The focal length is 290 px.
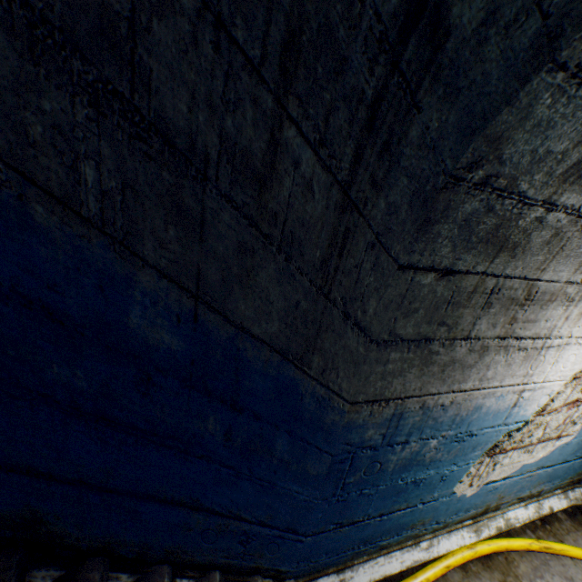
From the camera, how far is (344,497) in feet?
5.37

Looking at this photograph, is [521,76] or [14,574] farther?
[14,574]

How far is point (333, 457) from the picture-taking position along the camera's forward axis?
1.45 metres

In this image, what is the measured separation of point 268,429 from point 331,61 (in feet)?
4.16

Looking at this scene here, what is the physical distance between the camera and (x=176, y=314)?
893 mm

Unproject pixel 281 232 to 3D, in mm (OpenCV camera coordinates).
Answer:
(-29, -181, 896)

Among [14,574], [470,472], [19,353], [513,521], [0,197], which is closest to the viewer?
[0,197]

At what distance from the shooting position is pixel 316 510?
5.23ft

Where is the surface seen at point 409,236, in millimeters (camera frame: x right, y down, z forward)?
(414, -189, 1015)

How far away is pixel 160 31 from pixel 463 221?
1035 mm

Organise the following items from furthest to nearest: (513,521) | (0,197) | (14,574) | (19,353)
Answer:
(513,521), (14,574), (19,353), (0,197)

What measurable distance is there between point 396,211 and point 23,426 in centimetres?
134

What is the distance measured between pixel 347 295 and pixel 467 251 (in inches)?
20.2

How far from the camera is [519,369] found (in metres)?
1.70

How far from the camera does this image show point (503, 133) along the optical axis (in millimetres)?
810

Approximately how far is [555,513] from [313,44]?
428 cm

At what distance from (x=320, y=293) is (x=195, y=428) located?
69cm

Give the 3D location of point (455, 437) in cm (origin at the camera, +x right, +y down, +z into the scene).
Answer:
(100, 90, 178)

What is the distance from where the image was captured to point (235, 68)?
2.25ft

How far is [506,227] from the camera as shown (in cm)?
112

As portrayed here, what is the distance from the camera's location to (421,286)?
3.82 feet

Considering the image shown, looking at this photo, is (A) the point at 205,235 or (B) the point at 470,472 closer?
(A) the point at 205,235

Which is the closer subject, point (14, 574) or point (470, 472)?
point (14, 574)
